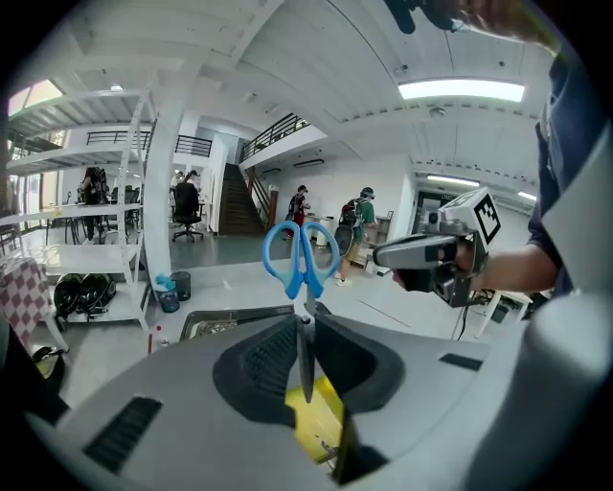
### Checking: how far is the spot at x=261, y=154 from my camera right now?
Roughly 427.6 centimeters.

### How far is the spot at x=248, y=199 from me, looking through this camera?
Roughly 461.6 centimeters.

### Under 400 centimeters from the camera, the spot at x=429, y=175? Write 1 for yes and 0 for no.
1

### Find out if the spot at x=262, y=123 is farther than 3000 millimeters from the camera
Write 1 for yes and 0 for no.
1

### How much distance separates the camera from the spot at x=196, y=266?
Roughly 152.5 centimeters.

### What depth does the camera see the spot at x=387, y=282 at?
Roughly 265.3 centimeters.

